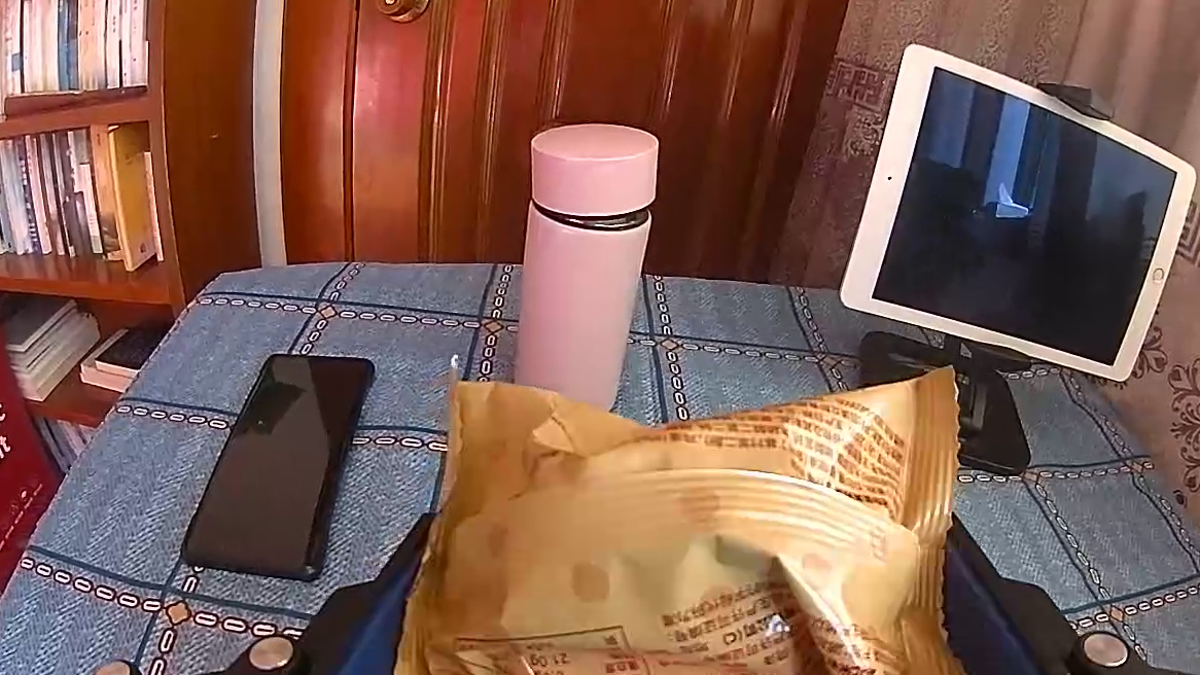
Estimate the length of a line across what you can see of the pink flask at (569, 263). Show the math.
Physical size ≈ 6.2 cm
Edges: (523, 260), (642, 269)
Size in the image = √((642 - 523)² + (269 - 260)²) = 119 px
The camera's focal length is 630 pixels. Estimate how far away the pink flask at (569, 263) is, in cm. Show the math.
Depth = focal length × physical size / size in the image = 630 × 6.2 / 119 = 32.8 cm
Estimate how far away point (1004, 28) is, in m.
0.506
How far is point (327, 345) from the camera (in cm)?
37.3
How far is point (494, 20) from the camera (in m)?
0.768
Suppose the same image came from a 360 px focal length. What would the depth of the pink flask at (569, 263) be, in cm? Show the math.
Depth = focal length × physical size / size in the image = 360 × 6.2 / 119 = 18.8 cm
